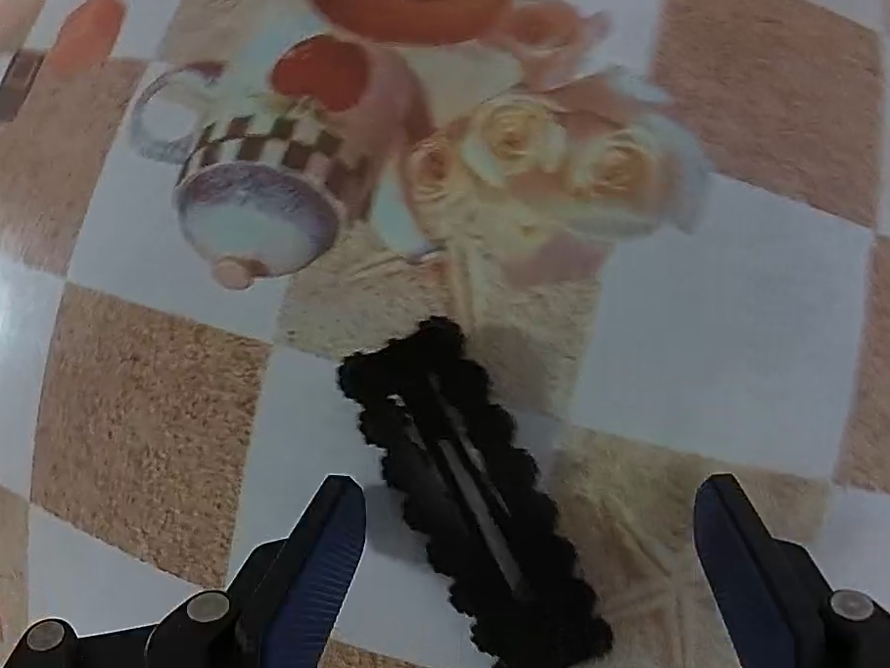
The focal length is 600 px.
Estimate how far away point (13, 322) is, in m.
0.123
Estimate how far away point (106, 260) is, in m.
0.126
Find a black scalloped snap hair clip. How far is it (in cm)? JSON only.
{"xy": [458, 471], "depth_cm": 12.2}
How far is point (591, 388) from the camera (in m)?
0.128
